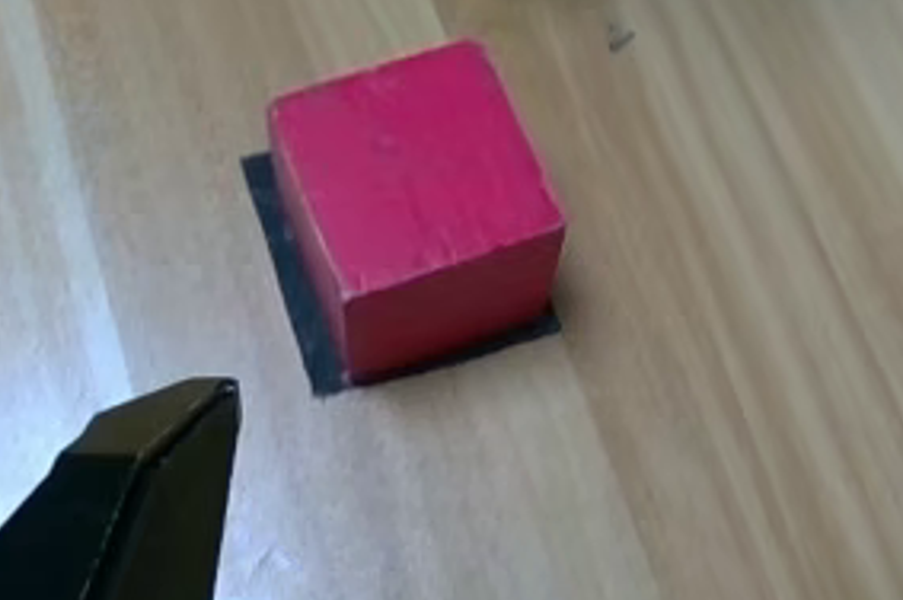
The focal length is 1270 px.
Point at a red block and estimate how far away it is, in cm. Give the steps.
Position in the image: (425, 215)
Endpoints: (373, 68), (469, 342)
Apparent span = √((469 − 373)² + (342 − 68)²) = 290 px
Physical span ≈ 5.3 cm
Depth = focal length × physical span ÷ apparent span = 1270 × 5.3 ÷ 290 = 23.2 cm
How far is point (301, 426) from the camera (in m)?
0.236
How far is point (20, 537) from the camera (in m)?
0.093
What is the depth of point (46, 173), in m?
0.251
